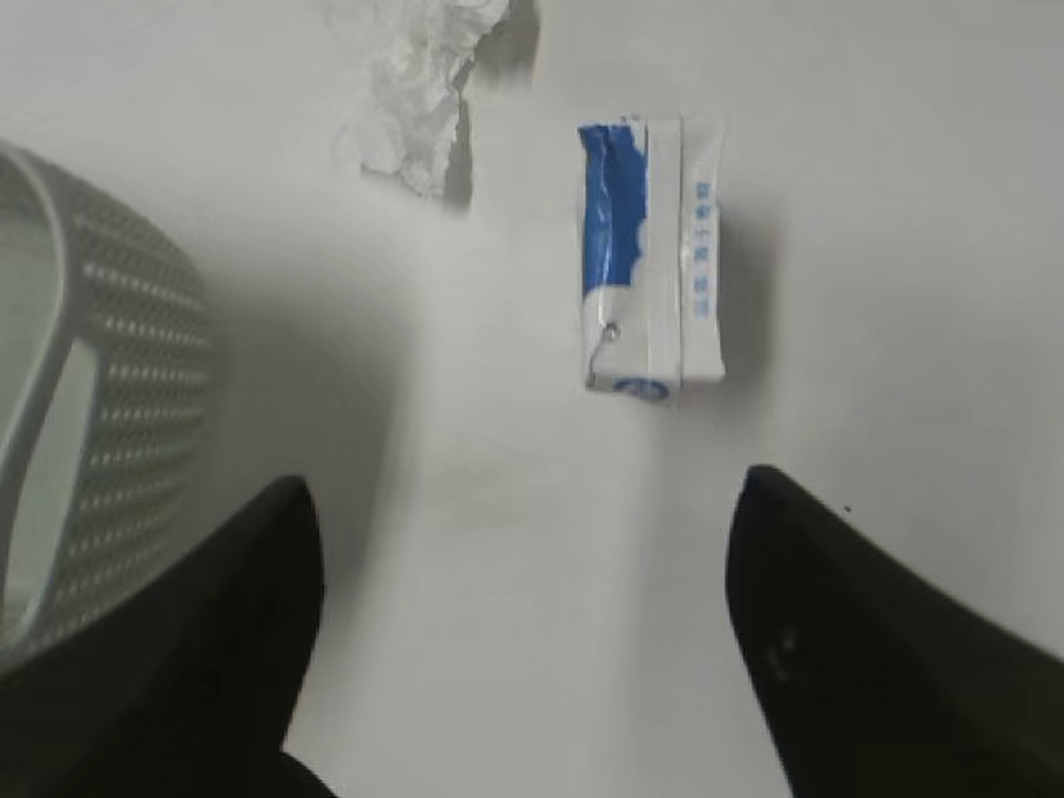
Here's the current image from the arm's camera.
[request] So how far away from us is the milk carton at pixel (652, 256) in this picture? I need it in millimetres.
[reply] 175 millimetres
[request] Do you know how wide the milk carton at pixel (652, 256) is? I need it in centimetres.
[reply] 2.9 centimetres
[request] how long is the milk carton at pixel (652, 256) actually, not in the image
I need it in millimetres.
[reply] 61 millimetres
